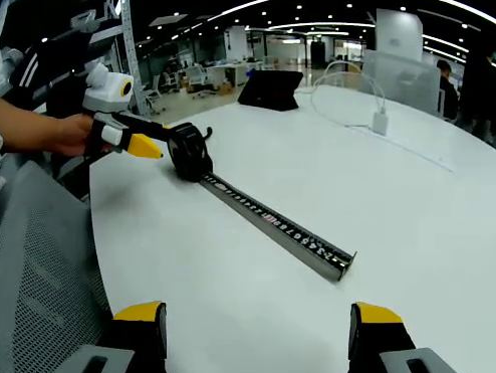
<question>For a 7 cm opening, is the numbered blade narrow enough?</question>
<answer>Yes</answer>
